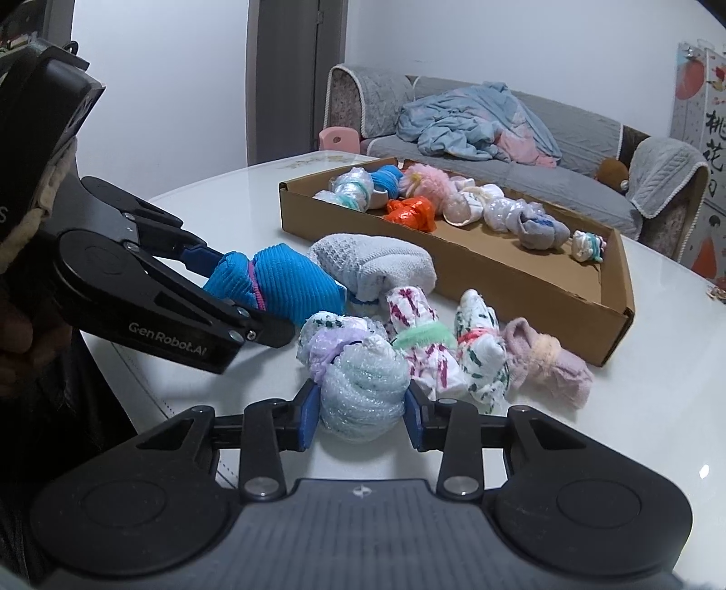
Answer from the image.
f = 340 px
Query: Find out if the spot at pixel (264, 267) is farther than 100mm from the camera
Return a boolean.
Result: true
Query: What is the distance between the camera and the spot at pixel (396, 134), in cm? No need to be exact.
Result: 141cm
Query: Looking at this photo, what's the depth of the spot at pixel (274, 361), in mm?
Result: 192mm
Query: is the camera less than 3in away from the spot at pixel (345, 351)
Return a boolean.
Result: false
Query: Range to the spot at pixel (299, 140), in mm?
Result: 2098mm
